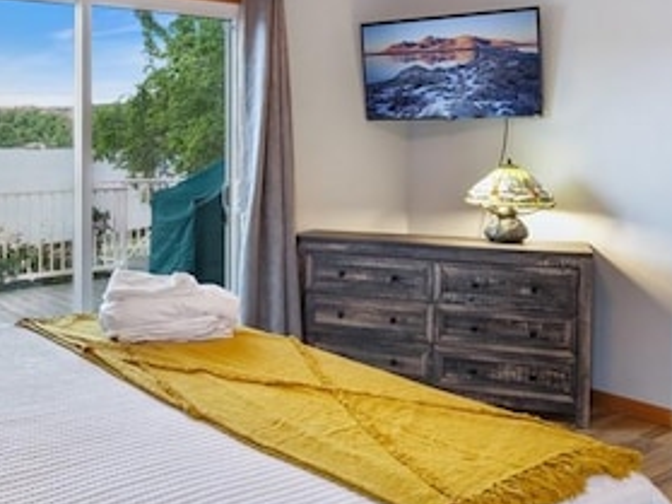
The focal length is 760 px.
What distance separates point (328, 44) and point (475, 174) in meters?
1.08

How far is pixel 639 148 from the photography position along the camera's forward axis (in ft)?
12.4

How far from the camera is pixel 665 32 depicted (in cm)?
362

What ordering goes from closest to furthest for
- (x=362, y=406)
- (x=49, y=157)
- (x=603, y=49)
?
(x=362, y=406) < (x=49, y=157) < (x=603, y=49)

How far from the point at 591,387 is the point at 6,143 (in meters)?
2.99

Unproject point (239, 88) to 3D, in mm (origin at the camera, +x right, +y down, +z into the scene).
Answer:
(-495, -838, 3804)

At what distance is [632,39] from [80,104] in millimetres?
2562

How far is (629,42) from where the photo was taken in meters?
3.73

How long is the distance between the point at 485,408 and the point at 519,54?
2571mm

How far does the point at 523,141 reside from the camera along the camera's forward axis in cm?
414

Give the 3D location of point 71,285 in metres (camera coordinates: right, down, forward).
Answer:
(-1.21, 0.16, 3.38)

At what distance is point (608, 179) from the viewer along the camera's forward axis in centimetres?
389

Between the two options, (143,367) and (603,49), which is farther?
(603,49)

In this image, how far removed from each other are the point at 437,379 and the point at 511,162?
3.91 feet

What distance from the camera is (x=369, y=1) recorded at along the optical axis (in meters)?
4.31

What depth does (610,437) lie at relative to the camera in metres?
3.69

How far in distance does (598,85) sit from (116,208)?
2385 millimetres

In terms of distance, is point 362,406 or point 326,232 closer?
point 362,406

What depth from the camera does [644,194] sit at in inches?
149

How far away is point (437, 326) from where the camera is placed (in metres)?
3.78

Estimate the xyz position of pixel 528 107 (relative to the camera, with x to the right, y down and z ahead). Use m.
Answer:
(0.94, -0.74, 3.98)

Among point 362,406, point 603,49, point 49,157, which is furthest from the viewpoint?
point 603,49

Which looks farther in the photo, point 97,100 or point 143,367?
point 97,100
